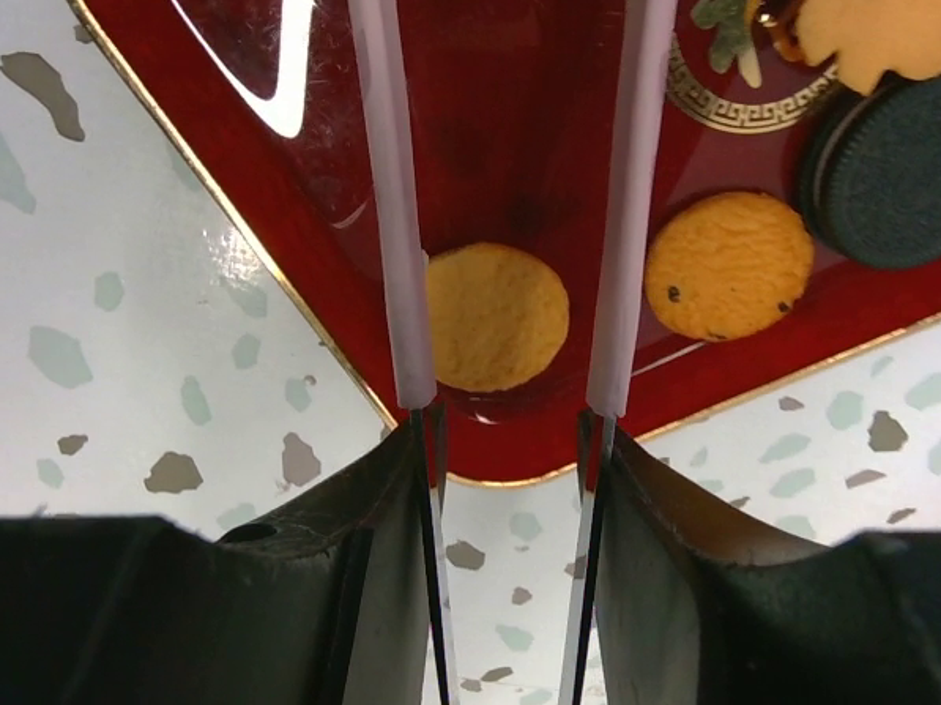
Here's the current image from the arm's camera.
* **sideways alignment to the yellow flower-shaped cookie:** right 0.07 meters
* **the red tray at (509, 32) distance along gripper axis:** 0.05 meters
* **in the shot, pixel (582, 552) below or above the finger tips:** below
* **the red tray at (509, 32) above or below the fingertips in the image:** above
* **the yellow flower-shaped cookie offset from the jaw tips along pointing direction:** 0.04 meters
